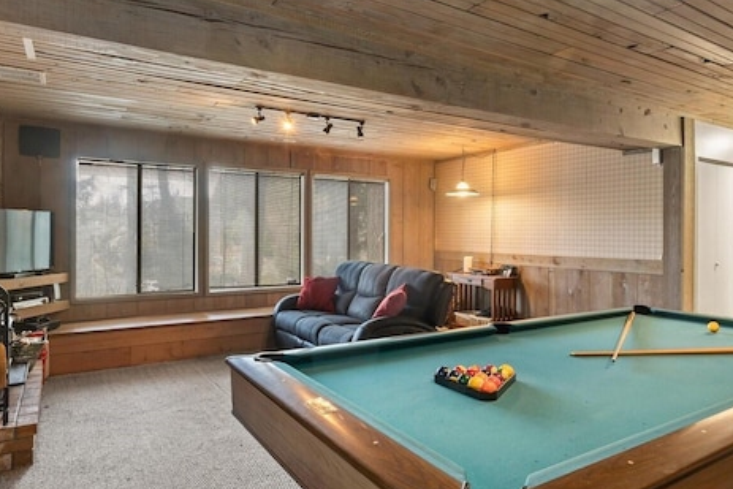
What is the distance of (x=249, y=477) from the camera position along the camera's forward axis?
2.83 metres

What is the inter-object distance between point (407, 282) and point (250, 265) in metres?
2.57

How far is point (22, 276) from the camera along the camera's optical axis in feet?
16.4

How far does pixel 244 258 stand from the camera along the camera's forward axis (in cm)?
655

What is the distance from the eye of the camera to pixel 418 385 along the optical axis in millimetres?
1780

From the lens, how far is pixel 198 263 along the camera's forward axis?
6.21m

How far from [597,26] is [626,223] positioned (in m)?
2.93

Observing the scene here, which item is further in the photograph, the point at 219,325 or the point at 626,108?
the point at 219,325

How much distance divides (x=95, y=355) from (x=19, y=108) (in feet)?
7.66

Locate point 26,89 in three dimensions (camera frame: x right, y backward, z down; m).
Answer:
(-2.57, -4.22, -1.19)

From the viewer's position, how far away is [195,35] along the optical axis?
99.0 inches

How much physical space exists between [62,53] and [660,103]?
4.24 m

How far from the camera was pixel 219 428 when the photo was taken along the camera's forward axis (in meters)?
3.55

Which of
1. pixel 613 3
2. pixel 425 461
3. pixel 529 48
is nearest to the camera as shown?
pixel 425 461

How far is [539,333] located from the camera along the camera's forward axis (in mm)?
2654

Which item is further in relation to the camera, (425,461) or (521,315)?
(521,315)

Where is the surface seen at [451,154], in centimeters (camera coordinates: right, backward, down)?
(120, -701, -125)

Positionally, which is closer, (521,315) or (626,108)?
(626,108)

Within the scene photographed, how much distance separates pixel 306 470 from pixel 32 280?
4.61 metres

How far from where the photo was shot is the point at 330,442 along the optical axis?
47.6 inches

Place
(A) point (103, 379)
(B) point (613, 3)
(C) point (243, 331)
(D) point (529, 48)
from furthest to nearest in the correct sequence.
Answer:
(C) point (243, 331) > (A) point (103, 379) > (D) point (529, 48) > (B) point (613, 3)

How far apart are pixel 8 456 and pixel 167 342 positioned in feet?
7.85

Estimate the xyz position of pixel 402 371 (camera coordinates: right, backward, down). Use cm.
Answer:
(15, -197, 49)
